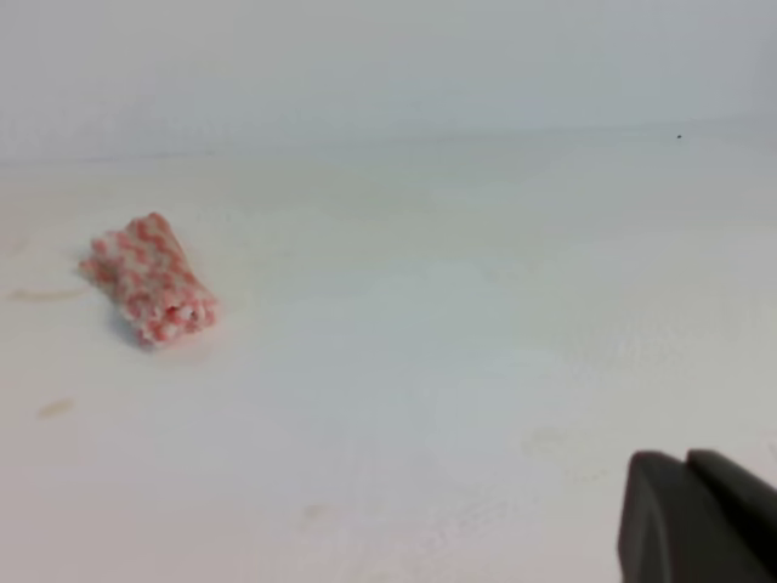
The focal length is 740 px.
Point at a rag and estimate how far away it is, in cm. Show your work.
Position in the image: (148, 295)
Opposite edges: (115, 305), (186, 261)
Size in the image = sqrt((186 - 115)**2 + (305 - 261)**2) = 84 px
Actual size ~ 4.7 cm
Depth = focal length * actual size / size in the image = 740 * 4.7 / 84 = 41.4 cm
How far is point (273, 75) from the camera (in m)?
0.61
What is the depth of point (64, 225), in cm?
52.2
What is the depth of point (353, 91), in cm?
62.3
